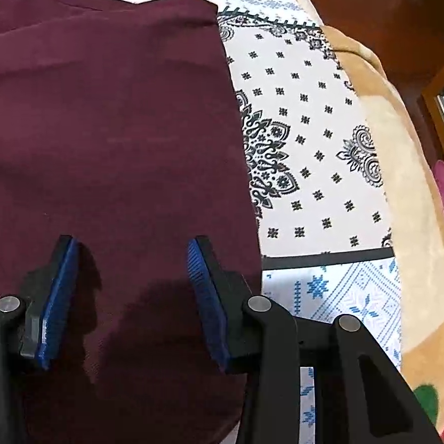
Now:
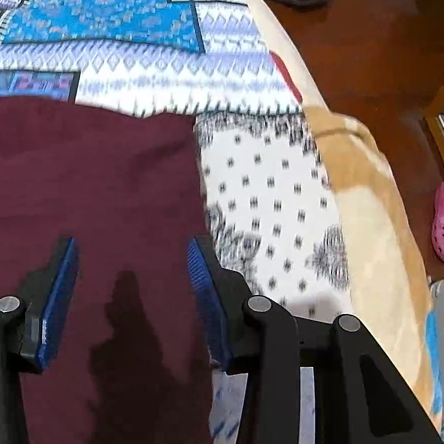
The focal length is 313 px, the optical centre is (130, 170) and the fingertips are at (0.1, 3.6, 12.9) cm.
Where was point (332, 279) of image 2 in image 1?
[365, 174]
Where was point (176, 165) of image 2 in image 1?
[201, 44]
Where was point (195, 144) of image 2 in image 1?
[216, 36]
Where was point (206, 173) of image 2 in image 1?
[230, 61]
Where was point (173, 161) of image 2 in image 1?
[198, 35]
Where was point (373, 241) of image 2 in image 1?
[398, 150]
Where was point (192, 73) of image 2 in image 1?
out of view
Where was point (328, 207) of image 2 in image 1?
[354, 106]
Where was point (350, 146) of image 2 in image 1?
[365, 67]
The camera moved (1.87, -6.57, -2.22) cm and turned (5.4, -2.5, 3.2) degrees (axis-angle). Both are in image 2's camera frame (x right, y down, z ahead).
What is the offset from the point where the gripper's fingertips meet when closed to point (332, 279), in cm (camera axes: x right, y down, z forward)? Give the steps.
Same point in image 1: (365, 174)
Lens distortion: too large to triangulate
Depth by eye ~ 17.3 cm
Right of the camera ~ 14.0 cm
Down from the camera ~ 7.6 cm
Offset = (right, down, depth) - fingertips = (14.0, 7.6, 17.3) - (0.1, 3.6, 12.9) = (13.9, 4.0, 4.4) cm
Would the fingertips close on that exact spot? no
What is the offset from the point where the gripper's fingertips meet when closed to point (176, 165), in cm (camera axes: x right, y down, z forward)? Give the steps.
Same point in image 1: (201, 44)
Lens distortion: too large to triangulate
Depth by eye ~ 22.4 cm
Right of the camera = (x - centre x) * depth / focal length = (176 - 130) * 22.4 / 313 = 3.3 cm
Down from the camera = (y - centre y) * depth / focal length = (165 - 170) * 22.4 / 313 = -0.4 cm
Offset = (right, down, depth) - fingertips = (3.3, -0.4, 22.4) - (0.1, 3.6, 12.9) = (3.2, -4.0, 9.5) cm
Would the fingertips close on that exact spot? no
